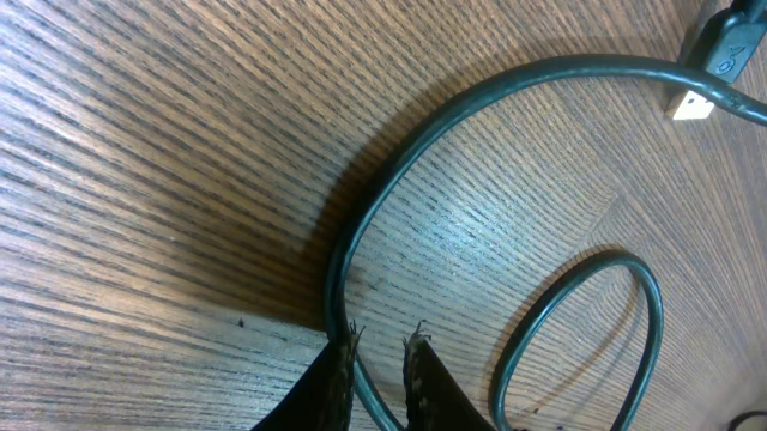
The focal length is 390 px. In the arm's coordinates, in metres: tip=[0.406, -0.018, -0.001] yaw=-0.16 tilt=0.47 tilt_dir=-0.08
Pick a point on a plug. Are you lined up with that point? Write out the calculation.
Plug: at (725, 46)
Spot straight below the gripper: (359, 323)
Error right in the image ≈ 0.116 m
Error up in the image ≈ 0.070 m
Image right, in the arm's axes = (cos(yaw), sin(yaw)) = (cos(-0.16), sin(-0.16)) = (0.987, -0.159)
Image up, in the arm's axes = (-sin(yaw), cos(yaw)) = (0.159, 0.987)
Move = error right × image right + error up × image up = 0.116 × (0.987, -0.159) + 0.070 × (0.159, 0.987) = (0.126, 0.051) m
Target = tip + move = (0.406, -0.018) + (0.126, 0.051) = (0.532, 0.033) m
Length of the move = √(0.126² + 0.051²) = 0.136 m
Lined up (within 0.02 m)? 0.136 ≥ 0.02, so no
